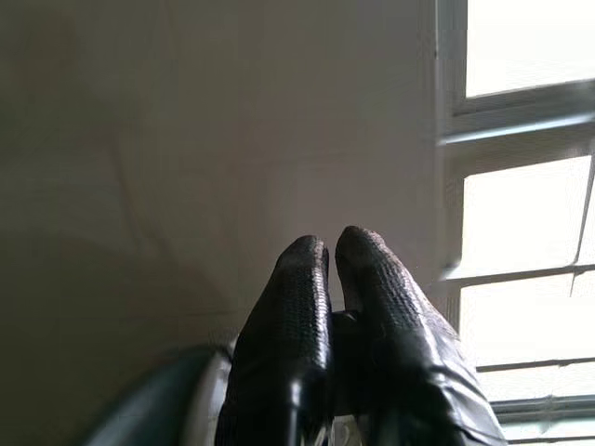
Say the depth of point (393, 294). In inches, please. Approximately 2.6 inches.
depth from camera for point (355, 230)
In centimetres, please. Approximately 9.6 centimetres.
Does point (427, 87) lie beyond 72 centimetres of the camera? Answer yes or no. No.
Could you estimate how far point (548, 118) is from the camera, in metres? Approximately 0.445 metres.
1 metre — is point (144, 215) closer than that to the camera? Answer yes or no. Yes.
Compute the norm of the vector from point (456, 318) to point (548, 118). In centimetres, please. Approximately 34.5 centimetres.
